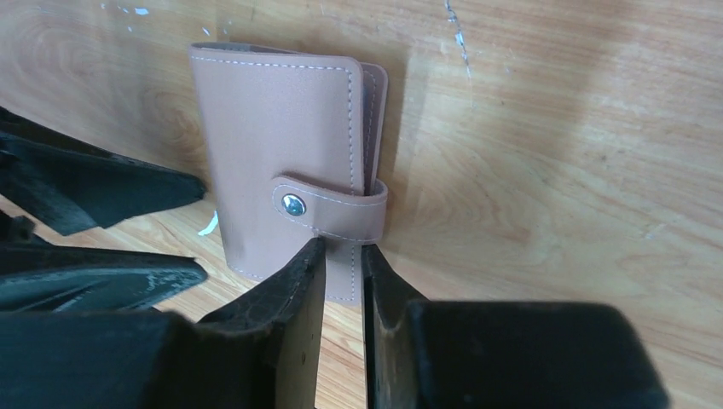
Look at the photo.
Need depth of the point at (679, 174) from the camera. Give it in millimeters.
About 100 millimeters.
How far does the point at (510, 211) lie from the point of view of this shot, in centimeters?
About 12.5 centimeters.
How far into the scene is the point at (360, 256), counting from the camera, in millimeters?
About 145 millimeters.
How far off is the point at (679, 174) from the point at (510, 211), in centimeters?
About 4.6 centimeters.
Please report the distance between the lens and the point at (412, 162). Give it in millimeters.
About 134 millimeters.
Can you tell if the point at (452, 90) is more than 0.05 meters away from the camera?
Yes.
